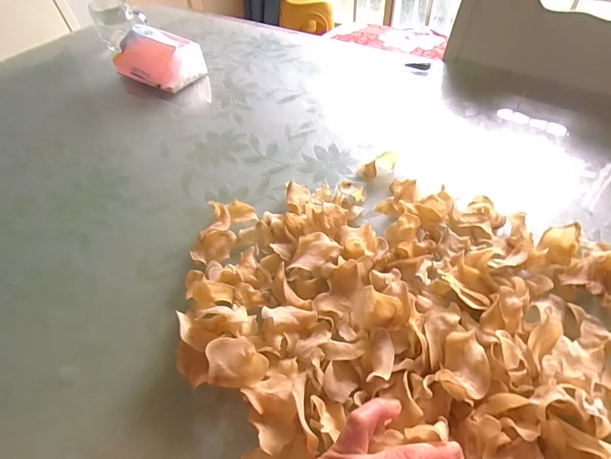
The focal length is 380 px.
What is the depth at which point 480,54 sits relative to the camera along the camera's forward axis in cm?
69.2

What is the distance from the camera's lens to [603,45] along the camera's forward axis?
1.956ft

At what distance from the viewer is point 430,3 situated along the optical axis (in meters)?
2.086

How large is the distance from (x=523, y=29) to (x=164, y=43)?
61.3cm

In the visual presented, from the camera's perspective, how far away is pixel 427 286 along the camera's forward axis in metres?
0.374

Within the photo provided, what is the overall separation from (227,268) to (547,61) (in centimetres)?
64.3

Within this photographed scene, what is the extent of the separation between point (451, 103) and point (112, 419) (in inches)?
23.70

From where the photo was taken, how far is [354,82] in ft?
2.152

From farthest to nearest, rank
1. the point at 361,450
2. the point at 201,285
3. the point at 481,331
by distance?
the point at 201,285
the point at 481,331
the point at 361,450

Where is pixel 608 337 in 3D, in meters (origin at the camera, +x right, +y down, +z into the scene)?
(0.257, 0.092, 0.325)

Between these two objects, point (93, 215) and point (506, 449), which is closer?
point (506, 449)

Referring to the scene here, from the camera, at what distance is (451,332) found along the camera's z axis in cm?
32.1

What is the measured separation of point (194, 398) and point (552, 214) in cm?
42.4

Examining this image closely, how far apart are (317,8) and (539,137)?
1864 millimetres

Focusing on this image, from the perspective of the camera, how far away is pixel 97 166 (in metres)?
0.524

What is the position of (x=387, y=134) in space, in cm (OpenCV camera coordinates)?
(12.0, -13.9, 55.9)

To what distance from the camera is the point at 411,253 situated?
385mm

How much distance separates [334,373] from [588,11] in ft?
2.219

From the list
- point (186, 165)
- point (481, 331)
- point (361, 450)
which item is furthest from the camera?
point (186, 165)

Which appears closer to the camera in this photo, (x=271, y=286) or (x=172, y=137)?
(x=271, y=286)

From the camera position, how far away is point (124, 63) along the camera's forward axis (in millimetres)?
670

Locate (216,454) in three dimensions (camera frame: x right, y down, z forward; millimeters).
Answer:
(-69, 174, 296)

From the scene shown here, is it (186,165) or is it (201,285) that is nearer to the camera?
(201,285)
